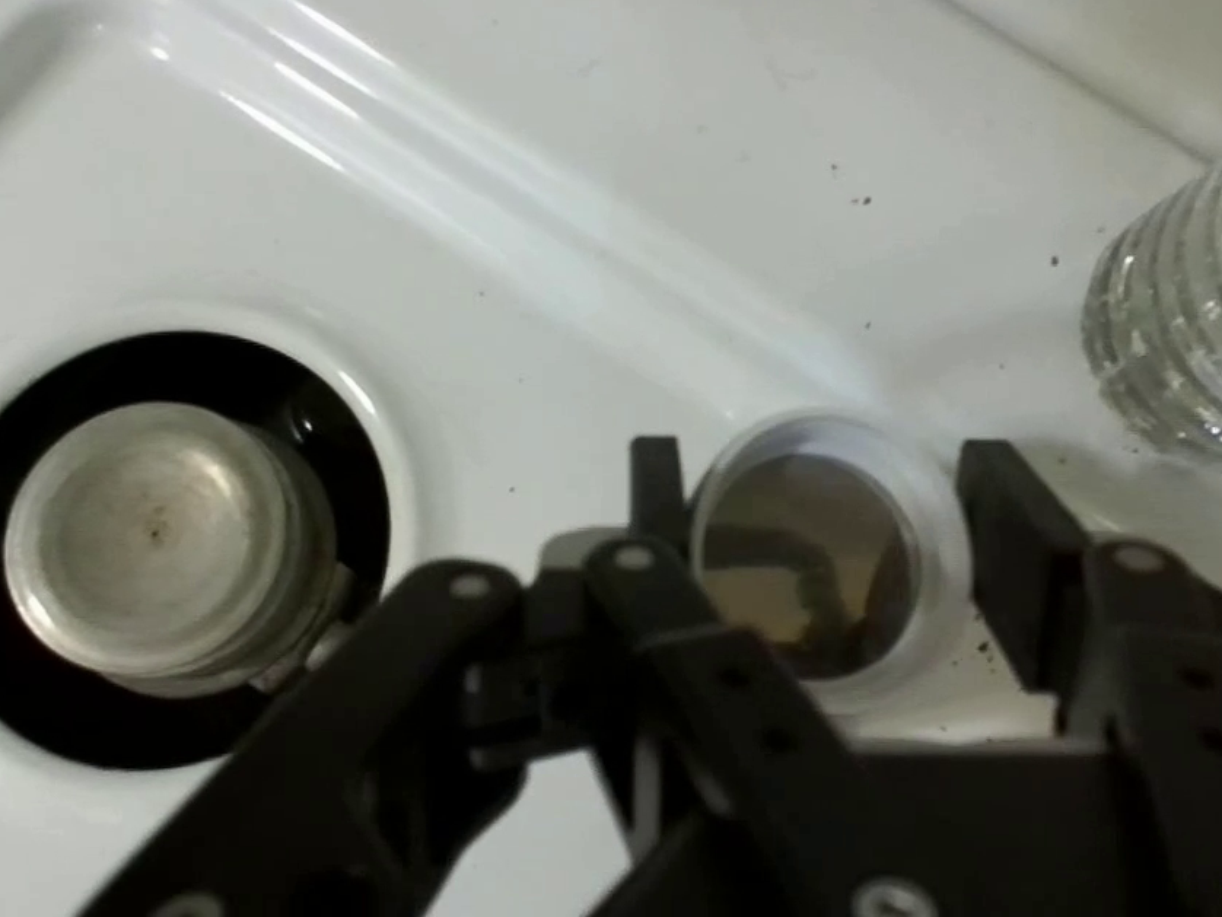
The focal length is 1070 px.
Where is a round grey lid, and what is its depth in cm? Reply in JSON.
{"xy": [162, 535], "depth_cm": 23.4}
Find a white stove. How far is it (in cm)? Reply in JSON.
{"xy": [531, 139], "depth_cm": 27.5}
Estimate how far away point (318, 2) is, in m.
0.279
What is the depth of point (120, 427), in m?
0.236
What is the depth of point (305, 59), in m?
0.278
